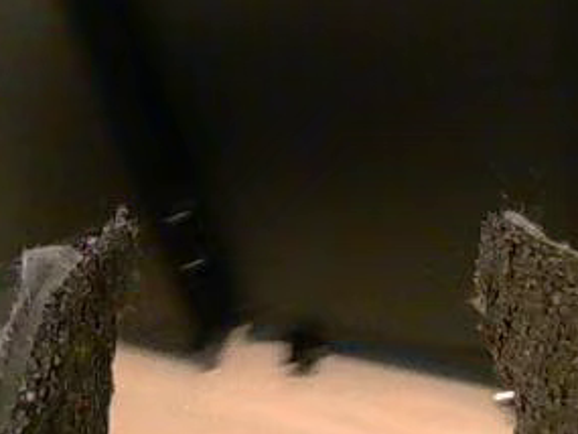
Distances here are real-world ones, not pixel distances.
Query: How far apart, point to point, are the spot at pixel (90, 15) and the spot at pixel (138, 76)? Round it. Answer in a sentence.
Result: It comes to 0.08 m.
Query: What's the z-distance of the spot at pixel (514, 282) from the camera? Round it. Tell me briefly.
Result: Maybe 0.10 m.
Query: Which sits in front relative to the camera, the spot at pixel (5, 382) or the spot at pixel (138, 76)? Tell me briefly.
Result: The spot at pixel (5, 382).
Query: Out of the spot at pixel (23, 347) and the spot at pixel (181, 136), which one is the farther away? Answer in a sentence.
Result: The spot at pixel (181, 136) sits farther back.
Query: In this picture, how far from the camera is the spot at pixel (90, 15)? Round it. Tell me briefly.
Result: 0.83 m.
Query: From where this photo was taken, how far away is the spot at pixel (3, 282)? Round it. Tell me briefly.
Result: Around 0.08 m.
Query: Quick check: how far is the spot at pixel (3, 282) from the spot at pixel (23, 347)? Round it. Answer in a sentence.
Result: The distance is about 0.01 m.
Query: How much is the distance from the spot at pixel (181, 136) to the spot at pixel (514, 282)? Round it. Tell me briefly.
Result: roughly 0.83 m
